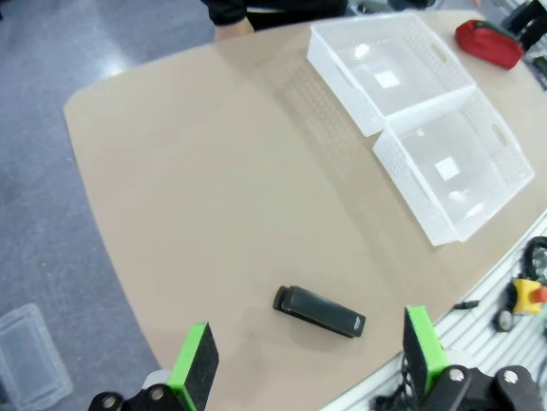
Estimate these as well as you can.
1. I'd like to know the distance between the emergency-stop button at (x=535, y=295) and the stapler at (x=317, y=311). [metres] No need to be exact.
0.58 metres
